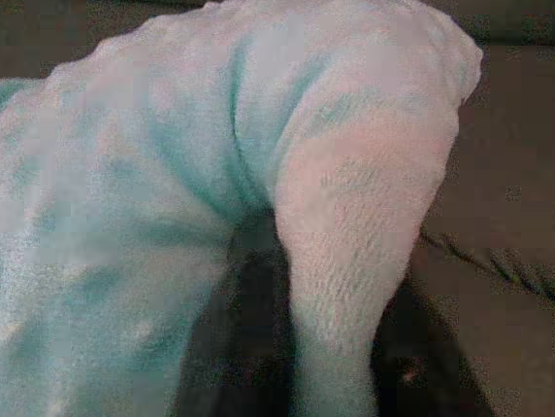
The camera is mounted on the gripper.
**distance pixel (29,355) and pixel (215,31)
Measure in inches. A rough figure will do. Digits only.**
4

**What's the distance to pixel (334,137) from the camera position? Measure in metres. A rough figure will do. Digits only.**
0.07

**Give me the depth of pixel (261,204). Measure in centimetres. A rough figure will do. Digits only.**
10

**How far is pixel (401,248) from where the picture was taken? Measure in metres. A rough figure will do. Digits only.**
0.06

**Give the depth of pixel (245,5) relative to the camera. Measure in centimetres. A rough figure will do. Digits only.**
13

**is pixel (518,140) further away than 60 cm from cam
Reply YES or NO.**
NO

